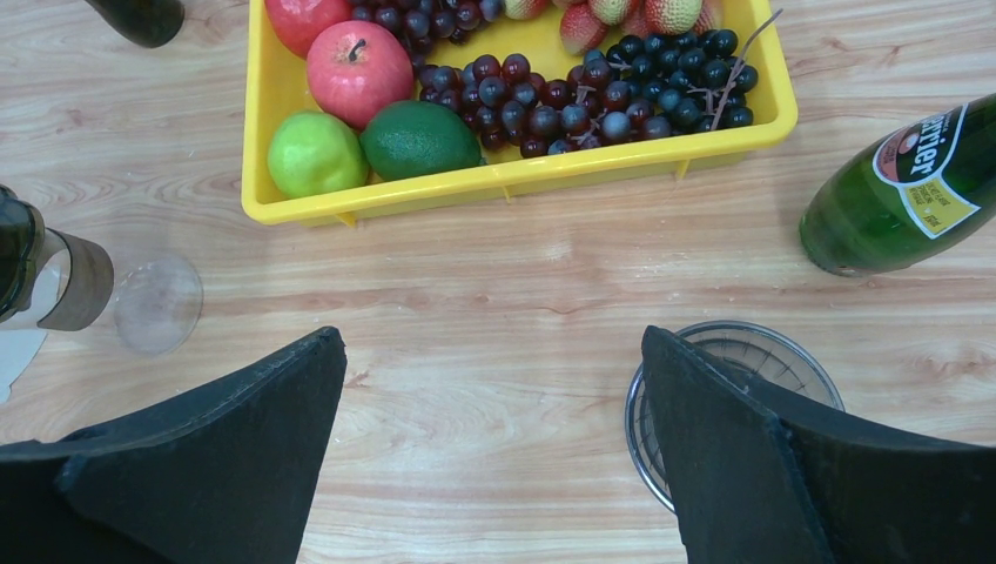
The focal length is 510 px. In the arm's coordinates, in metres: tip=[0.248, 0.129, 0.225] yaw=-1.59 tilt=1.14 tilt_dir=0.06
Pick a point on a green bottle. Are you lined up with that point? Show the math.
Green bottle: at (907, 199)
Going straight down, the gripper lands at: (540, 382)
Offset right in the picture ≈ 0.189 m
Offset up in the picture ≈ 0.077 m
Picture right, in the arm's axes = (cos(yaw), sin(yaw)) = (cos(-1.59), sin(-1.59)) = (-0.019, -1.000)
Picture up, in the arm's axes = (-sin(yaw), cos(yaw)) = (1.000, -0.019)
Move = offset right × picture right + offset up × picture up = 0.189 × (-0.019, -1.000) + 0.077 × (1.000, -0.019) = (0.073, -0.190) m
New position = tip + move = (0.248, 0.129) + (0.073, -0.190) = (0.321, -0.061) m
Distance to move = √(0.073² + (-0.190)²) = 0.204 m
Lined up (within 0.02 m)? 0.204 ≥ 0.02, so no
